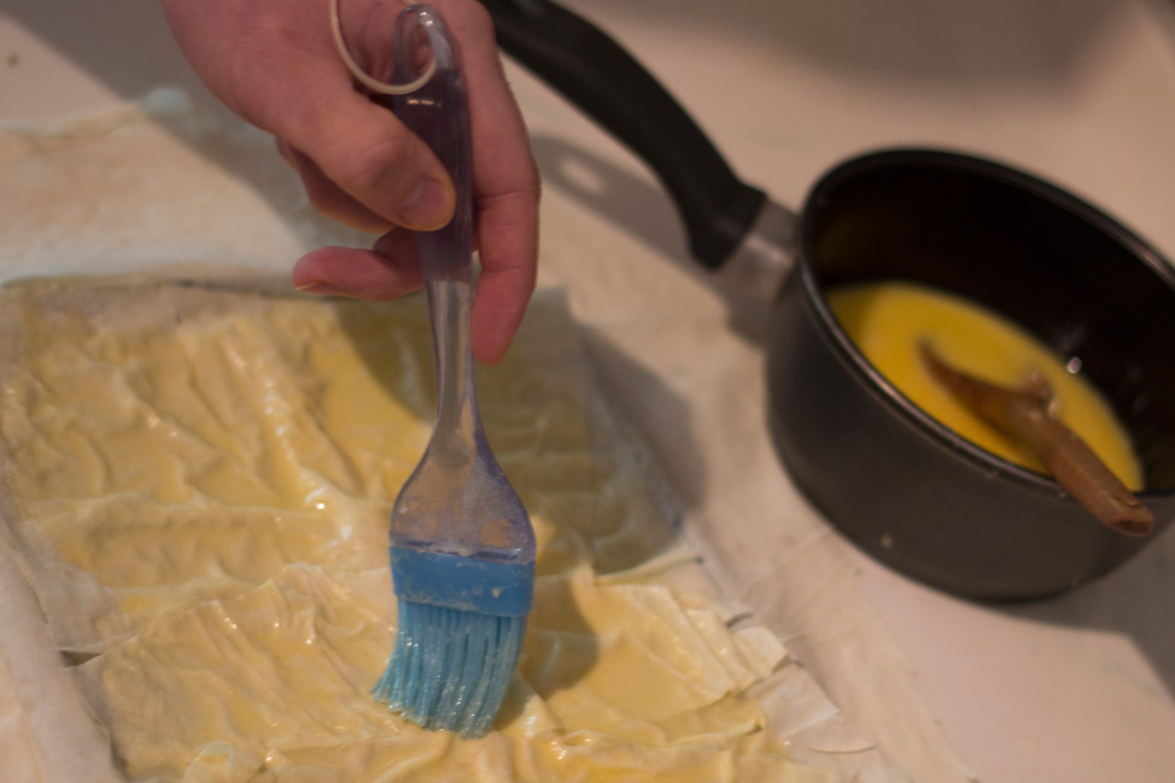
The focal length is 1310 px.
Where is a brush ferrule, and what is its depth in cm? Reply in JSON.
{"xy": [463, 582], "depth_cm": 34.1}
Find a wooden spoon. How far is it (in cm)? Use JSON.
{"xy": [1046, 444], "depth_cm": 40.0}
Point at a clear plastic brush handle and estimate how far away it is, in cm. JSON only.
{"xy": [449, 315], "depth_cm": 35.3}
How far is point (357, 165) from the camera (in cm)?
32.1
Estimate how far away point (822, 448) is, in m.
0.43
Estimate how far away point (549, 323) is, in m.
0.47
